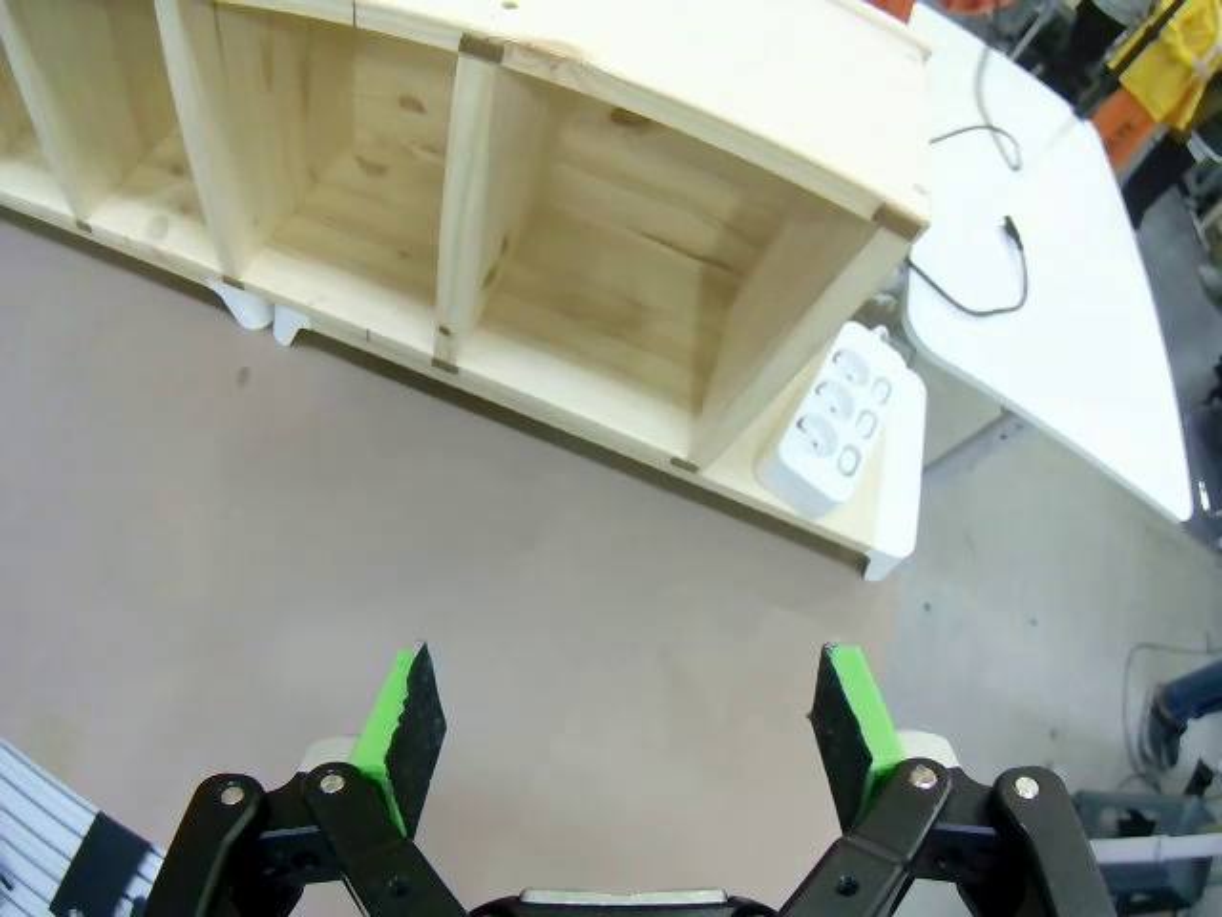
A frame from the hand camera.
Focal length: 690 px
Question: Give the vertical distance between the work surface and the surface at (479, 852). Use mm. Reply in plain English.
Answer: Relative to the work surface, the height of the surface at (479, 852) is 0mm.

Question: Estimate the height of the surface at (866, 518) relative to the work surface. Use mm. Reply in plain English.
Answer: The surface at (866, 518) is 52mm above the work surface.

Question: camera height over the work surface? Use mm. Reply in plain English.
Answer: The camera is 498mm above the work surface.

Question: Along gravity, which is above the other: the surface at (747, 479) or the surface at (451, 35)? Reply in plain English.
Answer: The one that's higher is the surface at (451, 35).

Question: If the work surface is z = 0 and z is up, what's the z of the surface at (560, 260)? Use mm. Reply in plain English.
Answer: The surface at (560, 260) is 72mm above the work surface.

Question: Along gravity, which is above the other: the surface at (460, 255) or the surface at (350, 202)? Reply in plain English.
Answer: The one that's higher is the surface at (460, 255).

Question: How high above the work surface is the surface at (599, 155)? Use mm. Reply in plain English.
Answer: Relative to the work surface, the height of the surface at (599, 155) is 148mm.

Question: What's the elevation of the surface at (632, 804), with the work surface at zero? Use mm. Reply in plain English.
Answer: Relative to the work surface, the height of the surface at (632, 804) is 0mm.

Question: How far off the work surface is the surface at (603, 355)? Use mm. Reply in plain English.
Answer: Relative to the work surface, the height of the surface at (603, 355) is 70mm.

